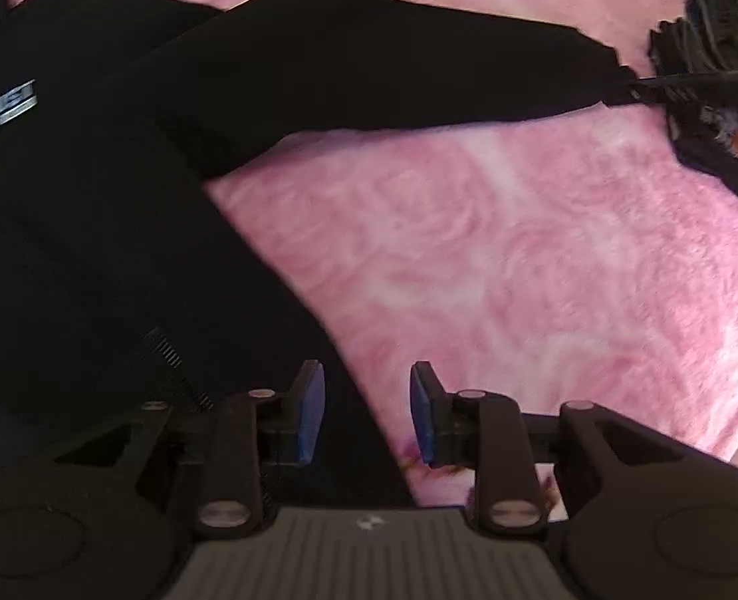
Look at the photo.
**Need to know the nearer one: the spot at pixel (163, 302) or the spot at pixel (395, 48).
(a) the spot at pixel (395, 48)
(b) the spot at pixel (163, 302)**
(b) the spot at pixel (163, 302)

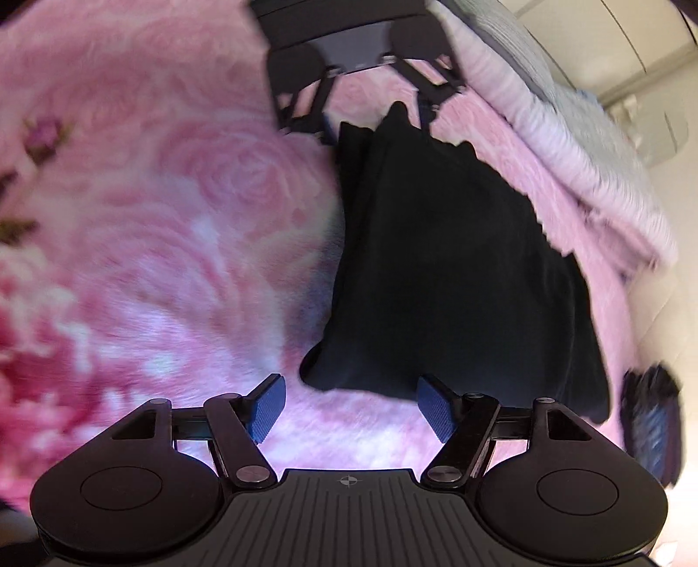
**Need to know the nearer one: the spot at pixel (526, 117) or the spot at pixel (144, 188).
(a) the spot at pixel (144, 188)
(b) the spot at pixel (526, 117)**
(a) the spot at pixel (144, 188)

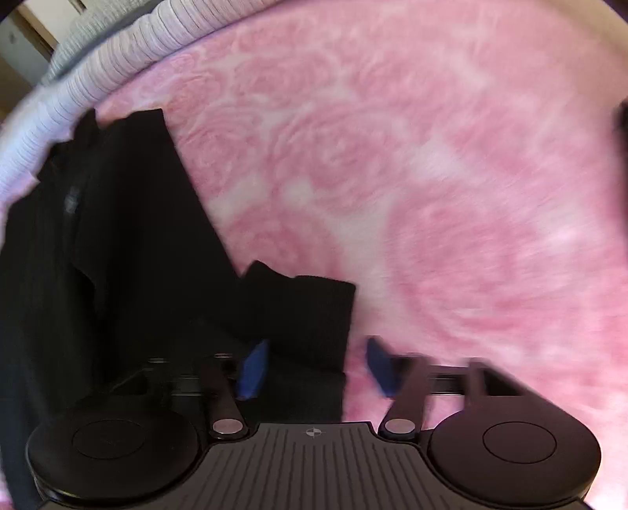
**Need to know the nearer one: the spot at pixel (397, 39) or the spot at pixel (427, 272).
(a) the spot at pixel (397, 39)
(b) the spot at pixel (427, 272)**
(b) the spot at pixel (427, 272)

